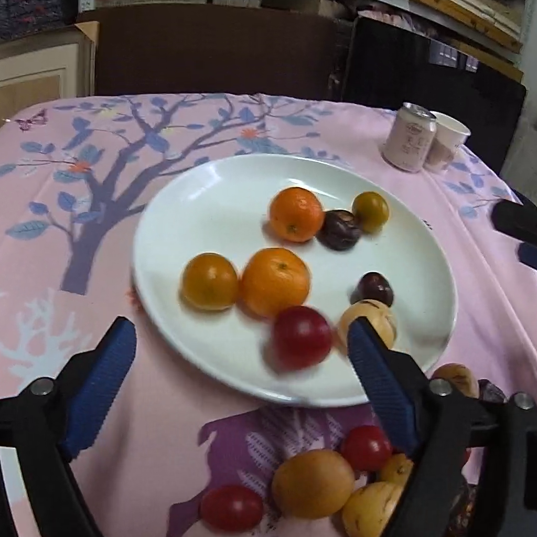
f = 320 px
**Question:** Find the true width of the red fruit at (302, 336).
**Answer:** Approximately 3.7 centimeters.

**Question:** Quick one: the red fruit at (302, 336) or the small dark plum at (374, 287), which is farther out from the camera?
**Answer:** It's the small dark plum.

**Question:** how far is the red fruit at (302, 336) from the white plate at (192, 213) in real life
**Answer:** It comes to 15.1 centimeters.

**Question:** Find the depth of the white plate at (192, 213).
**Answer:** Its depth is about 27.6 centimeters.

